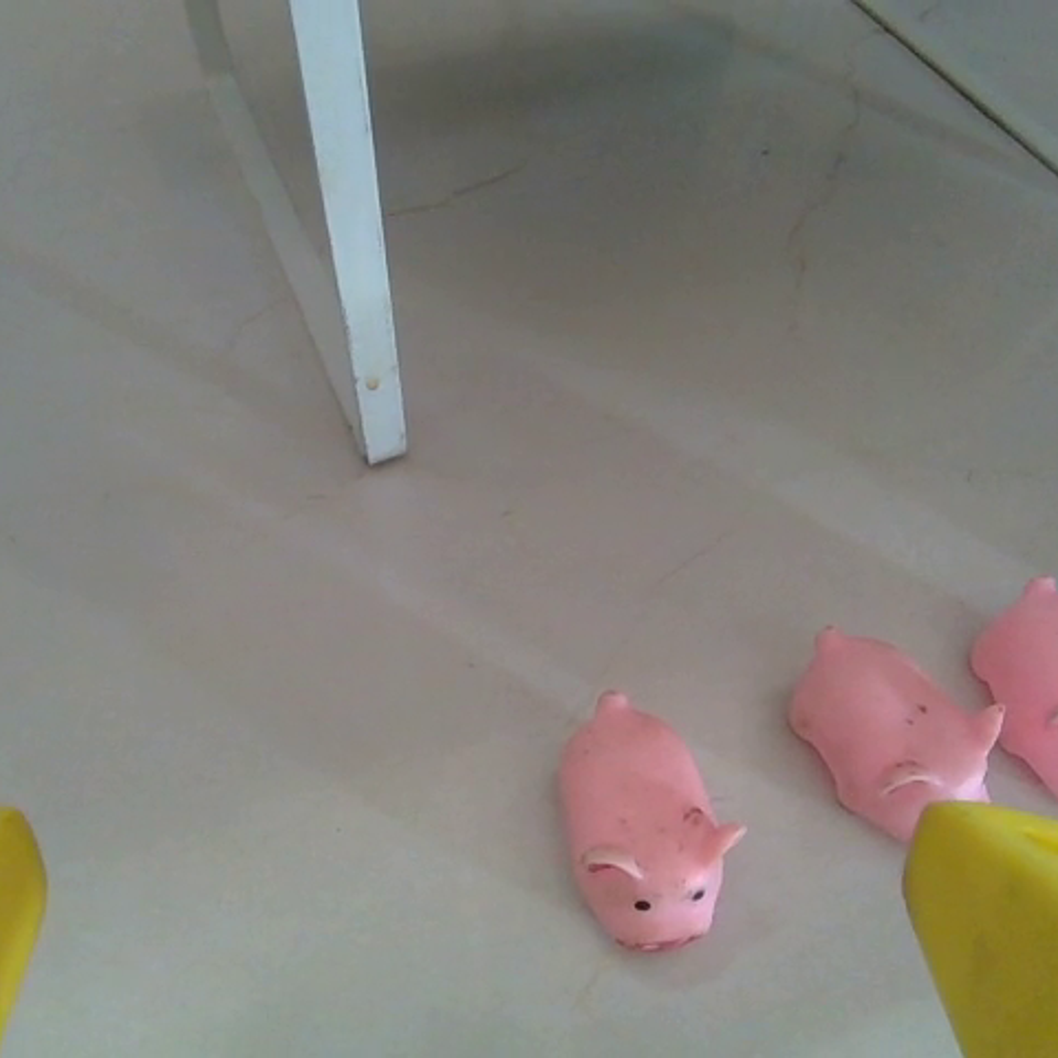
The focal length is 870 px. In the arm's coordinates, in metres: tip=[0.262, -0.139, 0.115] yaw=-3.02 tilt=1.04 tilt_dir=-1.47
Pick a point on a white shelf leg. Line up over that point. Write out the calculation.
White shelf leg: at (351, 221)
Going straight down, the gripper lands at: (454, 973)
Gap right in the picture ≈ -0.023 m
Gap up in the picture ≈ 0.127 m
Picture right, in the arm's axes = (cos(yaw), sin(yaw)) = (cos(-3.02), sin(-3.02)) = (-0.993, -0.121)
Picture up, in the arm's axes = (-sin(yaw), cos(yaw)) = (0.121, -0.993)
Move = gap right · picture right + gap up · picture up = -0.023 · (-0.993, -0.121) + 0.127 · (0.121, -0.993) = (0.038, -0.123) m
Goal = tip + move = (0.262, -0.139) + (0.038, -0.123) = (0.300, -0.262) m
Distance to move = √(0.038² + (-0.123)²) = 0.129 m
Lined up to begin with (within 0.02 m)? 0.129 ≥ 0.02, so no
